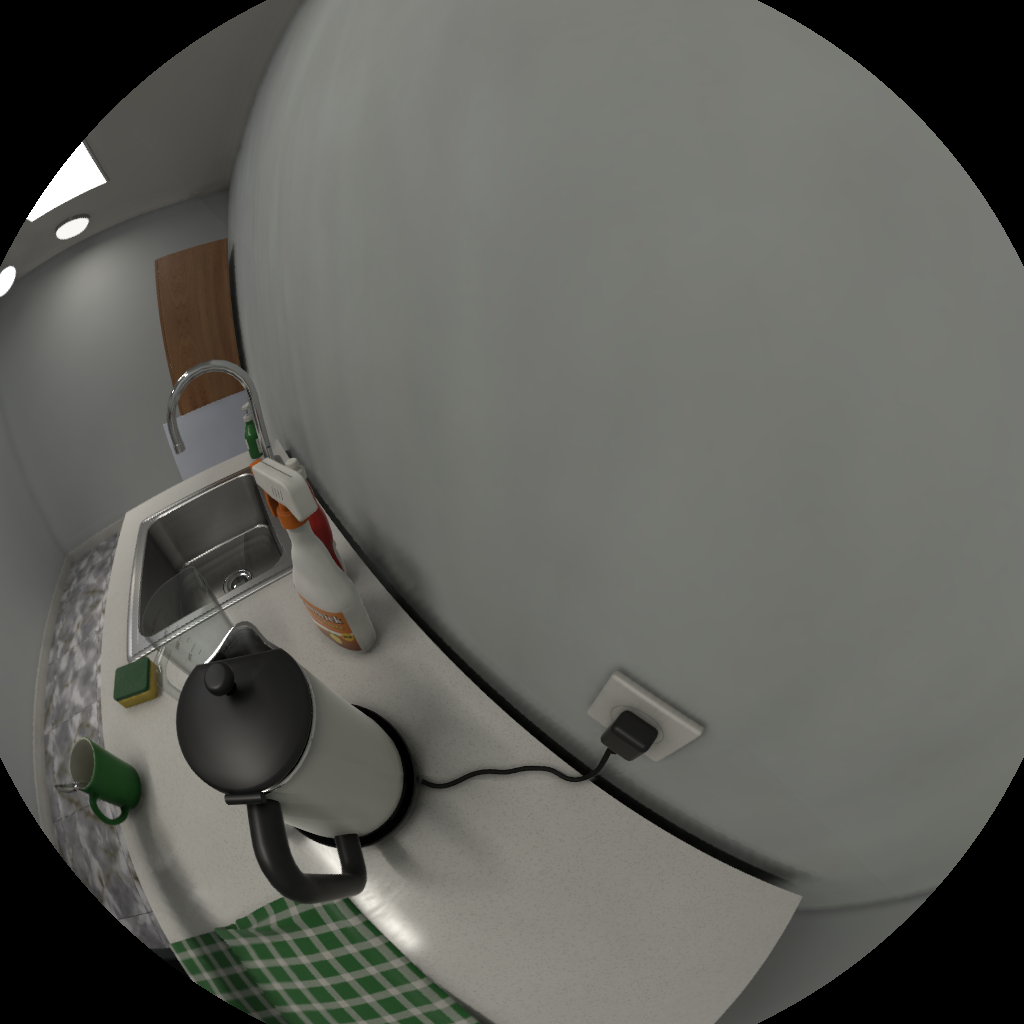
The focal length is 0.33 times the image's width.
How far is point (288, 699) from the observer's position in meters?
0.16

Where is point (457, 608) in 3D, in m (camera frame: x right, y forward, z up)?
(-0.065, 0.393, -0.115)

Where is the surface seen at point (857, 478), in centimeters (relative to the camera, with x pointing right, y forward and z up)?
(12.9, 8.1, 1.3)

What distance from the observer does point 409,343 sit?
0.24 metres

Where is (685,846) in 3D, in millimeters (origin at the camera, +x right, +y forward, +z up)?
(193, 213, -373)

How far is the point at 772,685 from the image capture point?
135 millimetres

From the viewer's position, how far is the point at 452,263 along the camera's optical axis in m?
0.18

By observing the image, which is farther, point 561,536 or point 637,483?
point 561,536

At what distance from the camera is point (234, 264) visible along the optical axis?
1176mm

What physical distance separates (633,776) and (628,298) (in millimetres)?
423

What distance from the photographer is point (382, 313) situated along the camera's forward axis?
25.4 cm

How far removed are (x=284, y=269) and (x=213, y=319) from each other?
1.71 m

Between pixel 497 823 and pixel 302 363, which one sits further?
pixel 302 363

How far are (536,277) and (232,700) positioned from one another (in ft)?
1.00

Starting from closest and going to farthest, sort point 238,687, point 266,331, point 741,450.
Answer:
point 741,450 → point 238,687 → point 266,331

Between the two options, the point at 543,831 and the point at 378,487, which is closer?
the point at 543,831

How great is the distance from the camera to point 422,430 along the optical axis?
0.925 feet

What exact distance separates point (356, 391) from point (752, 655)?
0.44 m

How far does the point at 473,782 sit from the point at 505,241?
1.540ft

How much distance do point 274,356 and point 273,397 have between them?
27.2 cm

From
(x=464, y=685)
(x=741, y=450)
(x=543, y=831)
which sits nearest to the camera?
(x=741, y=450)

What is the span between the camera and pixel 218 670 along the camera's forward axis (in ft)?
0.46

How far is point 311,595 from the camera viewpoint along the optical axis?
0.35 m
